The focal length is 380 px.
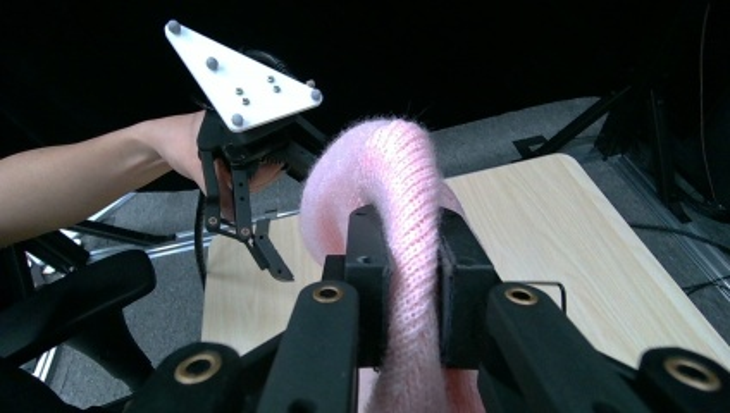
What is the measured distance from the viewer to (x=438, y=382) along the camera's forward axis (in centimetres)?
8.1

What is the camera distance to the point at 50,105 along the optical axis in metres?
1.010

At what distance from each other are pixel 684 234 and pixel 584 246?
1098 mm

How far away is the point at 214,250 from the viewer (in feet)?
1.858

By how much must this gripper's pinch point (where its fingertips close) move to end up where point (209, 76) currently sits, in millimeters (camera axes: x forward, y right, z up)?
(101, -98, 81)

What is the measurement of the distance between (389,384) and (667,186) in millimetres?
1643

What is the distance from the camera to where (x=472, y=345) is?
79 millimetres

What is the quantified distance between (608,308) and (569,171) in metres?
0.228

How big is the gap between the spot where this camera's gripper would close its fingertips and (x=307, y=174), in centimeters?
17.9

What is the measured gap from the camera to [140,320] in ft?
4.019

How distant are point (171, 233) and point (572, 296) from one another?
1.383 metres

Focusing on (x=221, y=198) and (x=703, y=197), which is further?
(x=703, y=197)

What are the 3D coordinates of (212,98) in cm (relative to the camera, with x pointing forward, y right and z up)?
(21.5, -8.8, 6.2)

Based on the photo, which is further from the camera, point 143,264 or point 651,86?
point 651,86

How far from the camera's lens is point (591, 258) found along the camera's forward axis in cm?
49.1

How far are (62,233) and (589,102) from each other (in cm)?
217.3

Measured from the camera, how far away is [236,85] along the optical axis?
219 millimetres

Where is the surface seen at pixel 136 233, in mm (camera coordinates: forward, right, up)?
(1356, -829, -98)

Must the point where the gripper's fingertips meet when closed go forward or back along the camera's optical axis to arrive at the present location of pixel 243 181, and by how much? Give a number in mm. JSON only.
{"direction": "forward", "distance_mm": 148}

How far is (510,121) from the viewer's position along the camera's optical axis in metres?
1.654

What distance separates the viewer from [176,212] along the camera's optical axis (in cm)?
148.4

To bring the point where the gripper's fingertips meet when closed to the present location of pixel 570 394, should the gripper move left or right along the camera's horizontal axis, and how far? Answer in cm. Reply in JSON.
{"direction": "right", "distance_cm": 1.8}

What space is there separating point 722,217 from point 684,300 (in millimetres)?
1158

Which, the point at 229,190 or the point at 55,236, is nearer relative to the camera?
the point at 229,190

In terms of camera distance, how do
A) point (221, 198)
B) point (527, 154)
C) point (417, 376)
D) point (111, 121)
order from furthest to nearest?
point (527, 154) > point (111, 121) > point (221, 198) > point (417, 376)

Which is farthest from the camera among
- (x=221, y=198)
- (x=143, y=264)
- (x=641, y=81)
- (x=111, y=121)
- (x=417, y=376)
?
(x=641, y=81)

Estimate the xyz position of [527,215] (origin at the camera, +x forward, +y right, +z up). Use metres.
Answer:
(0.545, 0.238, -0.014)
